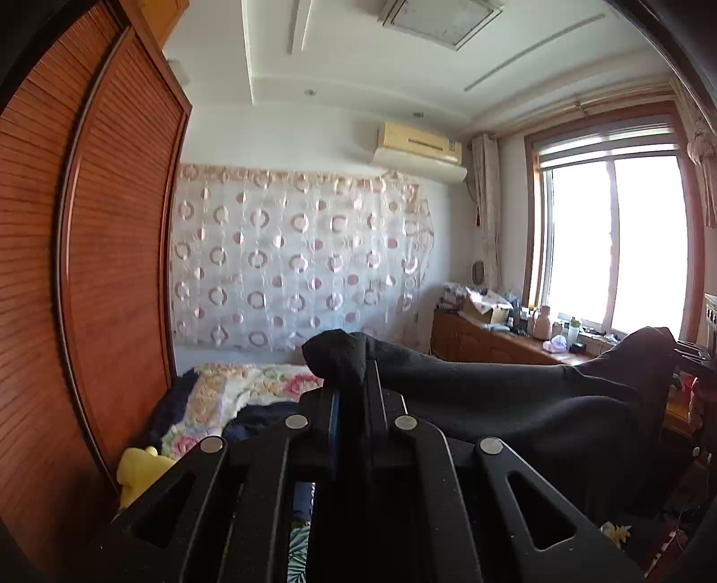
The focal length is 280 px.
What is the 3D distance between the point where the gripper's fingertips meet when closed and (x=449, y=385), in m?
0.061

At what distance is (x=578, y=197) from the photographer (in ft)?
4.777

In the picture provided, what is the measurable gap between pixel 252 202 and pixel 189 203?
52.1cm

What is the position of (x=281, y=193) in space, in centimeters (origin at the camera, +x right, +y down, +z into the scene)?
(-55.0, -84.2, 199.3)

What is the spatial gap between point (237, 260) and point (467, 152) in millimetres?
2321

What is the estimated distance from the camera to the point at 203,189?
1818mm

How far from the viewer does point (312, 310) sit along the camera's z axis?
2.213m

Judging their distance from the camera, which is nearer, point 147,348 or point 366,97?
point 147,348

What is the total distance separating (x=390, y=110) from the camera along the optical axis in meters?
2.012

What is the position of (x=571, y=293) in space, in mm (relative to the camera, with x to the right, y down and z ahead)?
(1625, -63, 1595)

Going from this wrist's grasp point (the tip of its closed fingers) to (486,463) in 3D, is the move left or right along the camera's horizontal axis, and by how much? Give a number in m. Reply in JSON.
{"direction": "right", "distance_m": 0.035}

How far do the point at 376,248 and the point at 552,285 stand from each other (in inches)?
58.80

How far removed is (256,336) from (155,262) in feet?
4.101

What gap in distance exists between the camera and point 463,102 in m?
1.729

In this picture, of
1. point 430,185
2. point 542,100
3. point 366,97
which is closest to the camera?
point 542,100

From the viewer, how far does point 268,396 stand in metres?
1.208

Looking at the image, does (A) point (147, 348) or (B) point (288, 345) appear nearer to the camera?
(A) point (147, 348)

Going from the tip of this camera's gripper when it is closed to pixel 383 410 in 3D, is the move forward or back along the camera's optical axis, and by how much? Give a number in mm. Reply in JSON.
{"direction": "back", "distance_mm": 44}

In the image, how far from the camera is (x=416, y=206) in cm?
229.9

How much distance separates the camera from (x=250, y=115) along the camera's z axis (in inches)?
71.99

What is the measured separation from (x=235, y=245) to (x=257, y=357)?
0.907 metres

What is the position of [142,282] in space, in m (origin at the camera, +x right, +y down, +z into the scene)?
(-0.803, -0.077, 0.841)

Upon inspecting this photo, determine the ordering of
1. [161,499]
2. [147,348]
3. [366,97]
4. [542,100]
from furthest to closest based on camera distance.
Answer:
[366,97], [542,100], [147,348], [161,499]

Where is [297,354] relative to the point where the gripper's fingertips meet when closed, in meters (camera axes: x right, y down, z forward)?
(-0.449, 0.392, 2.097)

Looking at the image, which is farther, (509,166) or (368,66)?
(509,166)

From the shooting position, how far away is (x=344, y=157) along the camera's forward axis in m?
2.090

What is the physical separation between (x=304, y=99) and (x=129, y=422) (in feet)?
8.074
